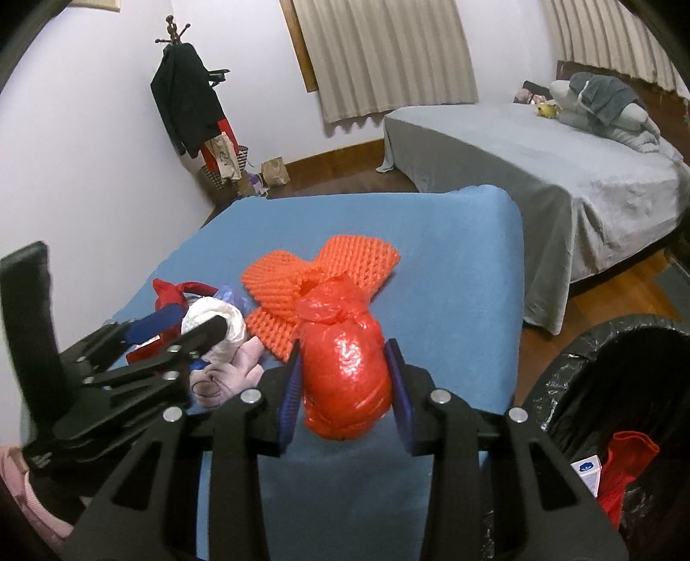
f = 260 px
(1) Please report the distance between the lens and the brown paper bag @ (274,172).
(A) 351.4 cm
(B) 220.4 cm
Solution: B
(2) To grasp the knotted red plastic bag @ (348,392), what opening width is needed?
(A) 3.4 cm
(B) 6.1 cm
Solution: A
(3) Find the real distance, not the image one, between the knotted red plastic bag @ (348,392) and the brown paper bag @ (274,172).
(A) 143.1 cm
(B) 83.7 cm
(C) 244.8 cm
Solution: C
